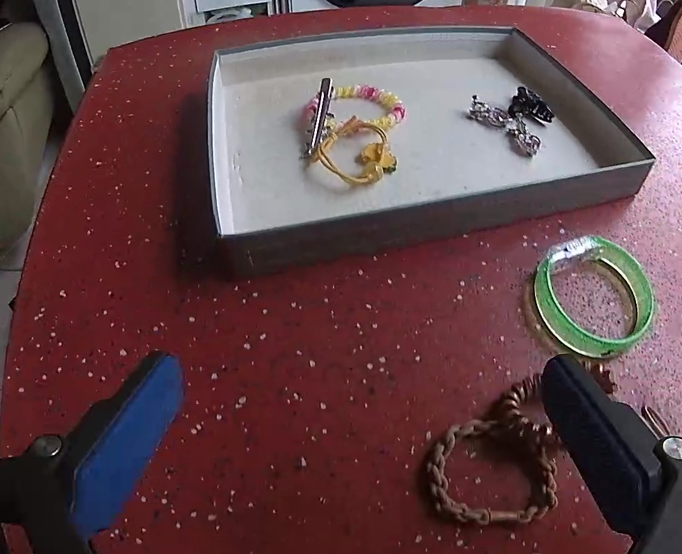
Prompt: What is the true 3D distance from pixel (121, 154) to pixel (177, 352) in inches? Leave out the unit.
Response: 7.3

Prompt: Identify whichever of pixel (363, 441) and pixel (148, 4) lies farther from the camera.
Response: pixel (148, 4)

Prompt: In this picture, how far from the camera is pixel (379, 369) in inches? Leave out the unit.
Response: 7.9

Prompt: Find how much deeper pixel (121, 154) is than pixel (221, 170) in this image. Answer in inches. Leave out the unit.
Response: 2.0

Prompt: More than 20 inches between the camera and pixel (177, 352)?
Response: No

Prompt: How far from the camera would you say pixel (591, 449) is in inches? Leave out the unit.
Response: 3.1

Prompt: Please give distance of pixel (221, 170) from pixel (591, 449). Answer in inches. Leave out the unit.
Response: 9.3

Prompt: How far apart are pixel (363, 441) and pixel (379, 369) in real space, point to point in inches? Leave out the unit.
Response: 1.4

